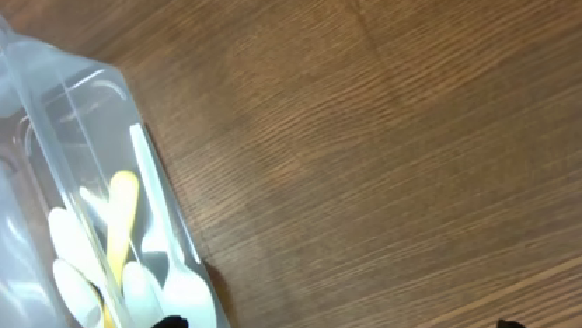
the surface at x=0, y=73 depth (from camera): 31.0 centimetres
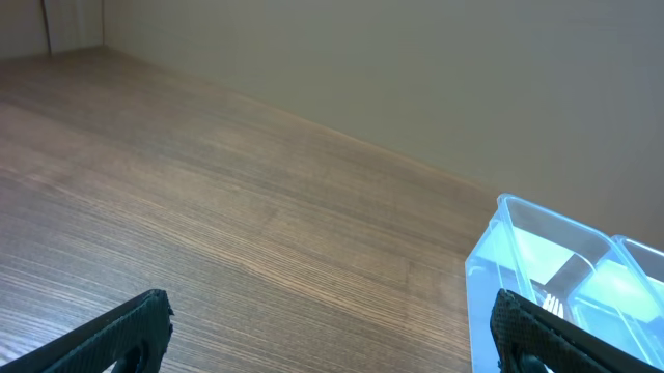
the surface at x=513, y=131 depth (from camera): 56.0 centimetres
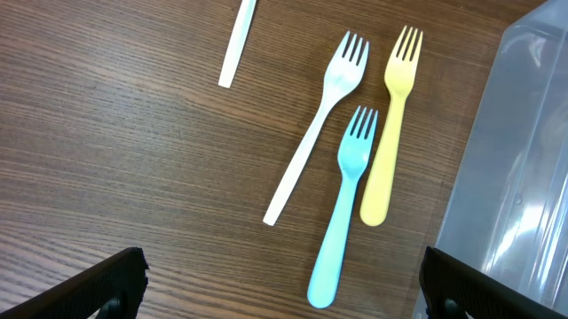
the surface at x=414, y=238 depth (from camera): 23.8 centimetres
